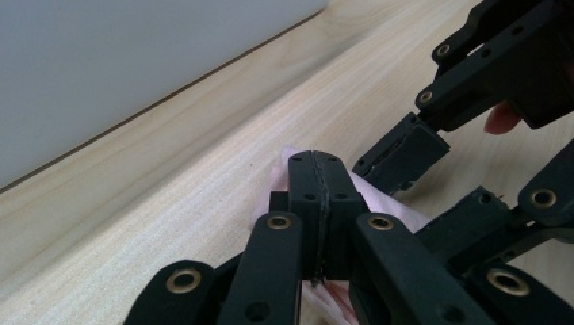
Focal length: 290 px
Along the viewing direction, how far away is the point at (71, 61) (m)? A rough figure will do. 0.10 m.
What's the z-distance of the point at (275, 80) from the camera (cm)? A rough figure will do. 18 cm.
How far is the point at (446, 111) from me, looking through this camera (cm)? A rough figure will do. 11 cm.
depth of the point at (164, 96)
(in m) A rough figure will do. 0.15 m.
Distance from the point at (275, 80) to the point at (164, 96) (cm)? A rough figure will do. 6 cm.
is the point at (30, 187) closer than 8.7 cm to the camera Nope.
